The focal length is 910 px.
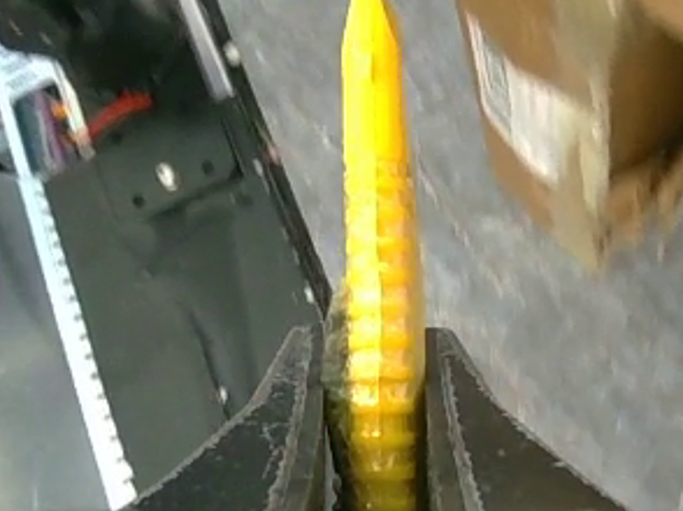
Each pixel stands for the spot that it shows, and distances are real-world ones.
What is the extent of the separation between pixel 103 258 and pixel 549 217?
0.23m

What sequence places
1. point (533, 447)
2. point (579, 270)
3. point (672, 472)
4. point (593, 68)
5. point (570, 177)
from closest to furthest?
point (533, 447) → point (593, 68) → point (570, 177) → point (672, 472) → point (579, 270)

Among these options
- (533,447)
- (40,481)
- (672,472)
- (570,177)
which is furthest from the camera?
(40,481)

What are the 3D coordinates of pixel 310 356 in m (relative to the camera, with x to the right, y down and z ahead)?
(-0.004, 0.014, 0.128)

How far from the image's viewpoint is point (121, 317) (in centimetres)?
46.8

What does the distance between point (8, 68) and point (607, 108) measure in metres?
0.39

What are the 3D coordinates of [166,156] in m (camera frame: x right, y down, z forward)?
(-0.091, -0.052, 0.480)

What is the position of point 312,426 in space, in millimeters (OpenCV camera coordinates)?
(-3, 19, 102)

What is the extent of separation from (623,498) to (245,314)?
0.20 meters

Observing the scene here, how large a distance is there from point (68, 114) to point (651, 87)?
354 millimetres

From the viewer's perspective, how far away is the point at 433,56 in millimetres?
473

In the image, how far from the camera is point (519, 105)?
316mm

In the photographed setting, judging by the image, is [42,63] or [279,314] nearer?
[279,314]

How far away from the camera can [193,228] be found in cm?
47.3

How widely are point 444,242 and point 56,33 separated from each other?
0.680ft

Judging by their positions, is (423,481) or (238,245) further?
(238,245)

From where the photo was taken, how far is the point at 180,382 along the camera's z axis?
1.479ft

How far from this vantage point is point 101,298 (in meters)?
0.47

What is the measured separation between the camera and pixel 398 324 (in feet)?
0.37

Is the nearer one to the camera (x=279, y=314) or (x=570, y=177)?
(x=570, y=177)

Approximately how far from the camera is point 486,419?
0.338 feet

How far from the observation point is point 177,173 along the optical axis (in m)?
0.47

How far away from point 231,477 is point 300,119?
15.89 inches
